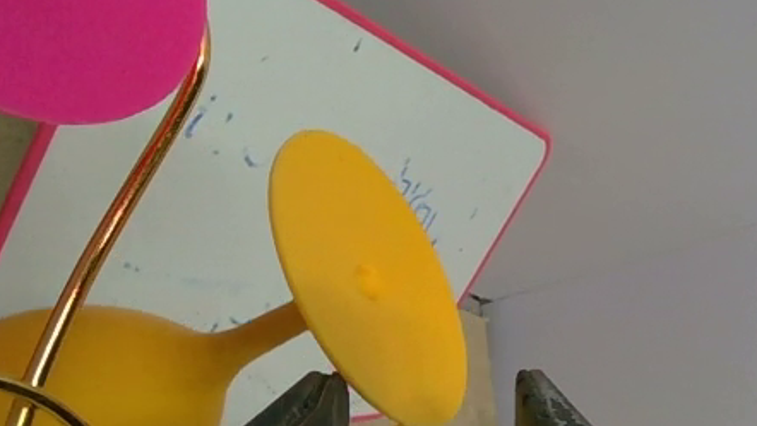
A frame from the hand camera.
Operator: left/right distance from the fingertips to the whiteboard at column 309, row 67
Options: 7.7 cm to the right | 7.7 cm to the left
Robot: 7.7 cm to the left
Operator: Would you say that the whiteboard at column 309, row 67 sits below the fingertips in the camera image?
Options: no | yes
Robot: no
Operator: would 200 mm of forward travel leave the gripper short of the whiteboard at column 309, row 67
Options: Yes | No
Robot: Yes
